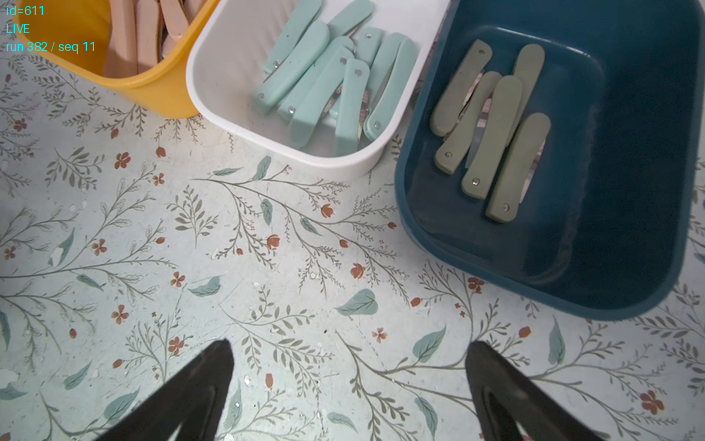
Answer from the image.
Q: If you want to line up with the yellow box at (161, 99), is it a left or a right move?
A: Left
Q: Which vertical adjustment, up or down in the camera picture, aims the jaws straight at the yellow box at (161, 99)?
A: Up
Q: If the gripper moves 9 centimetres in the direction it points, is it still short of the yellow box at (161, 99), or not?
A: Yes
